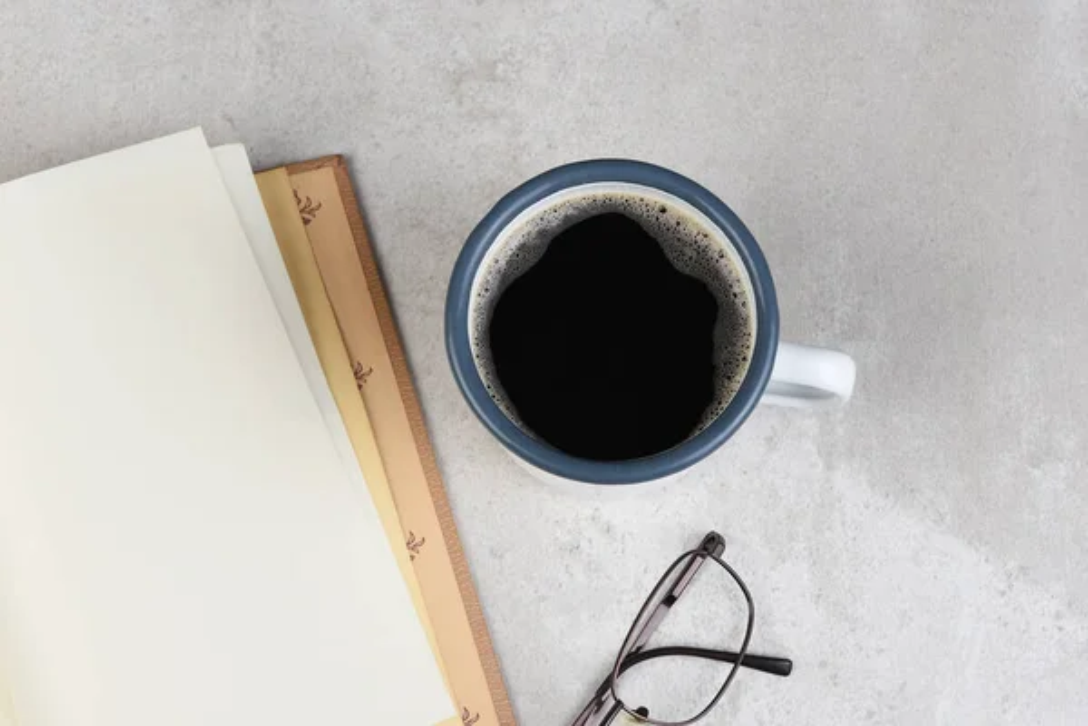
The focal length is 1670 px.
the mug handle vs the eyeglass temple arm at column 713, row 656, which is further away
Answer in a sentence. Depth comparison of the mug handle and the eyeglass temple arm at column 713, row 656: the farther is the eyeglass temple arm.
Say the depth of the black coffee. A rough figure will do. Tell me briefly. The black coffee is at a depth of 0.47 m.
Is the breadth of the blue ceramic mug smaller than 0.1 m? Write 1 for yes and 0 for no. 1
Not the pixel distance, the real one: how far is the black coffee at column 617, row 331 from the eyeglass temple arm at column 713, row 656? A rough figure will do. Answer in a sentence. The eyeglass temple arm at column 713, row 656 lies at a distance from the black coffee at column 617, row 331 of about 0.13 m.
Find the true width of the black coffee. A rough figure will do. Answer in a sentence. The real-world width of the black coffee is close to 0.07 m.
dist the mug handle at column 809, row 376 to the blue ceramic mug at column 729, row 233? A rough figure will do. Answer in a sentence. The estimated distance from the blue ceramic mug at column 729, row 233 to the mug handle at column 809, row 376 is 0.04 m.
